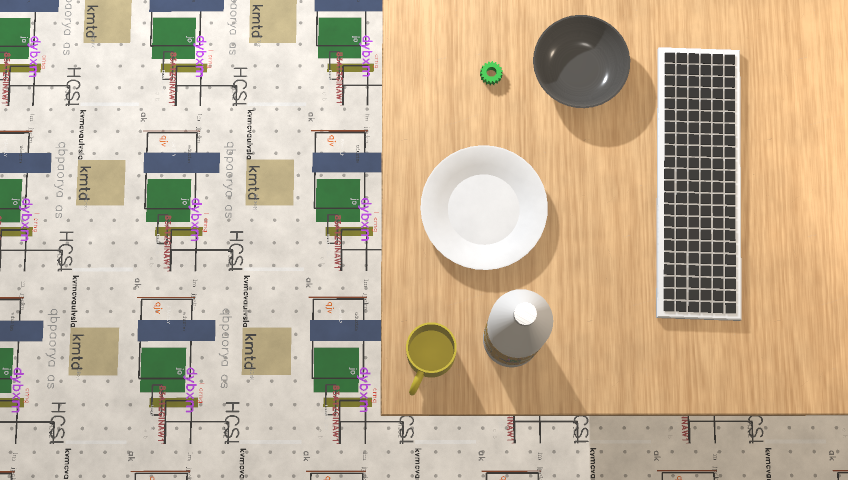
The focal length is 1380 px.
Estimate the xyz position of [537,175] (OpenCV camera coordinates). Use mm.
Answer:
(177, -101, 2164)

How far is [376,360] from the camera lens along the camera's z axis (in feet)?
9.412

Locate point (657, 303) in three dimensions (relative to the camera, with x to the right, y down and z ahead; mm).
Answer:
(360, 98, 2138)

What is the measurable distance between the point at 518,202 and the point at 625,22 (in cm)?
34.5

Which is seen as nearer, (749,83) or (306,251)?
(749,83)

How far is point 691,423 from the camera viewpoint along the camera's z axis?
2.845m

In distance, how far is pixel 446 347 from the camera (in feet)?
7.003

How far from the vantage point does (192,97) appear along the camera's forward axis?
2.970 metres

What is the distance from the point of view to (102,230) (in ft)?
9.575

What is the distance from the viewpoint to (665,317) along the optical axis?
213.4cm

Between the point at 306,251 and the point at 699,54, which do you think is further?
the point at 306,251

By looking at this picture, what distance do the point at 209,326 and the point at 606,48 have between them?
1110 millimetres

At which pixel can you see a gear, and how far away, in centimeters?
(494, 68), 220.4 centimeters

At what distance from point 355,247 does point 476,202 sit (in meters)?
0.774

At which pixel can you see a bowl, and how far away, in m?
[581, 61], 2.216 m

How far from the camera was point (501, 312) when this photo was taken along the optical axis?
1.888 m

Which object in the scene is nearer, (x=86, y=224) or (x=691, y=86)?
(x=691, y=86)

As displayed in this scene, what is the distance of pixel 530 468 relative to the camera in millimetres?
2829

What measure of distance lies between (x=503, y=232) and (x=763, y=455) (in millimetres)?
987
